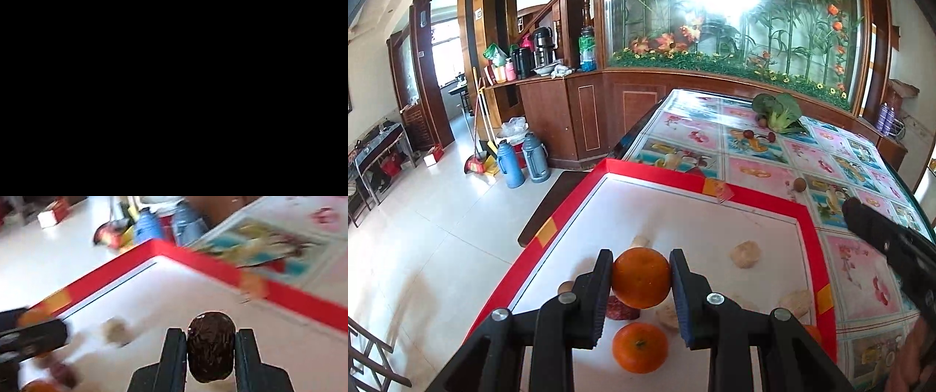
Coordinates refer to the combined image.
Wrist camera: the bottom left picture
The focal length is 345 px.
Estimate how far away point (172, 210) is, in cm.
183.0
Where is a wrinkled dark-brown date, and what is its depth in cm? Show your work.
Location: (210, 353)
Endpoints: (210, 311), (210, 383)
Apparent size = 383 - 311 = 72 px
True size ~ 2.6 cm
Distance = focal length * true size / apparent size = 345 * 2.6 / 72 = 12.5 cm
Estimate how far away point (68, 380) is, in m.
0.223
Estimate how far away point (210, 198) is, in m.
1.747
